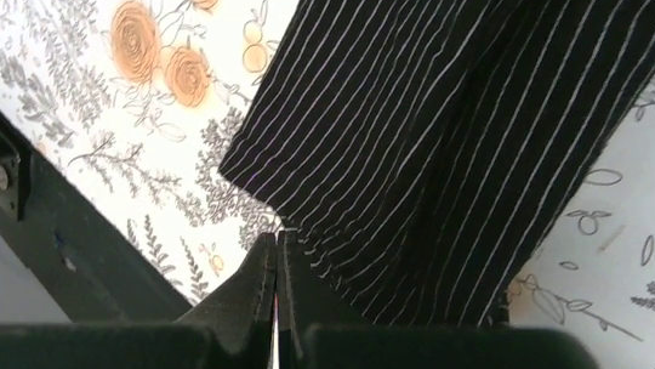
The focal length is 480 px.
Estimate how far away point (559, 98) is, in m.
0.122
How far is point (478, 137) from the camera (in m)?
0.136
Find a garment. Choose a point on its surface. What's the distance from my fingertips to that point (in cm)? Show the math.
Where the fingertips would meet: pixel (277, 244), depth ≈ 14.9 cm
Garment: pixel (479, 30), depth ≈ 12.6 cm
Forward = object depth - fingertip depth = 12.6 - 14.9 = -2.3 cm
Right of the fingertips ≈ 5.4 cm
Down from the fingertips ≈ -5.9 cm
Distance = √(forward² + right² + down²) = √((-2.3)² + 5.4² + (-5.9)²) = 8.3 cm
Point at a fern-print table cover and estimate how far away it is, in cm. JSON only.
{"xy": [118, 16], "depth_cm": 24.0}
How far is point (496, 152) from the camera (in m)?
0.134
